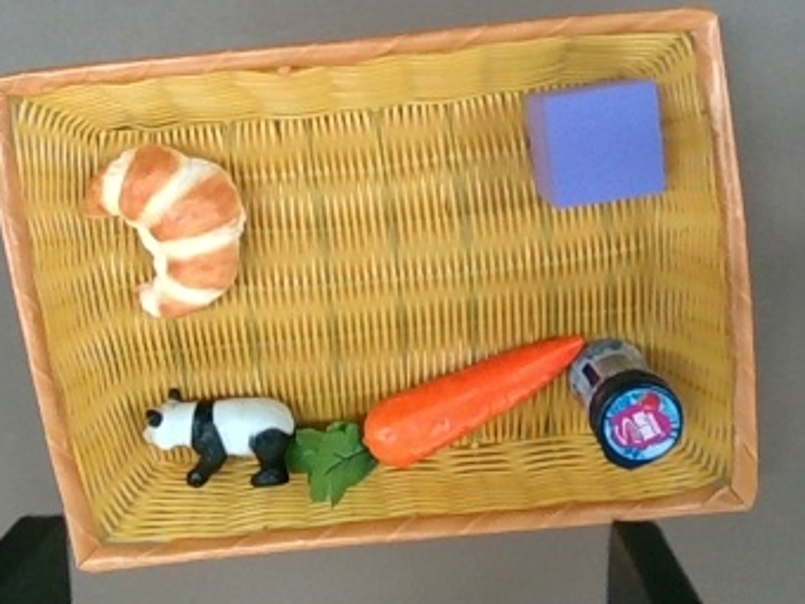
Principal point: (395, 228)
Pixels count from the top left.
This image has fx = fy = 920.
1. how far is the croissant from the camera along each axis (x right, y up, z forward)? give three numbers in millimetres.
(-119, 15, 509)
